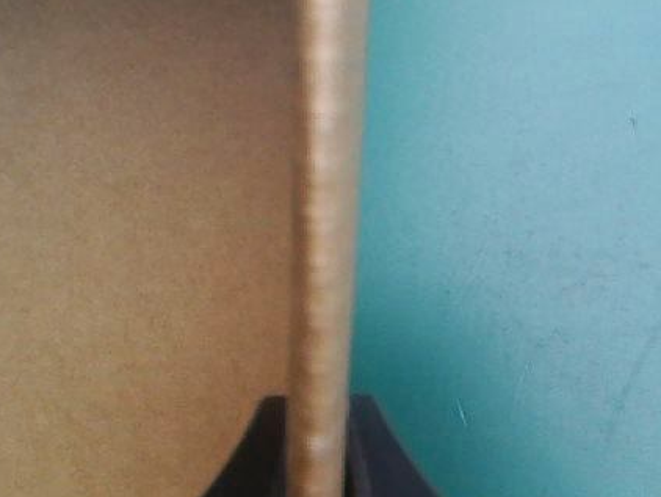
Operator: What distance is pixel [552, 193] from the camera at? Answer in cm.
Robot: 37.3
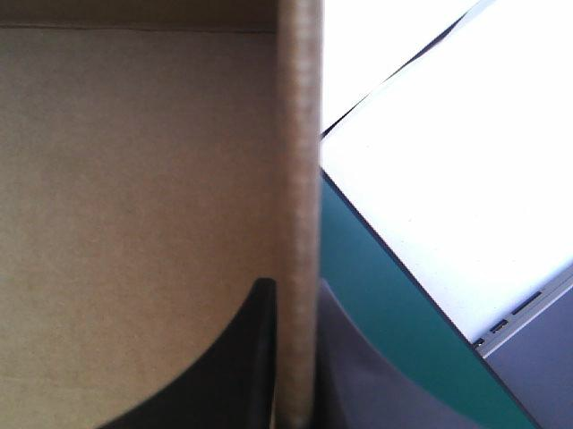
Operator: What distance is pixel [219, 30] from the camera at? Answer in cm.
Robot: 16.6
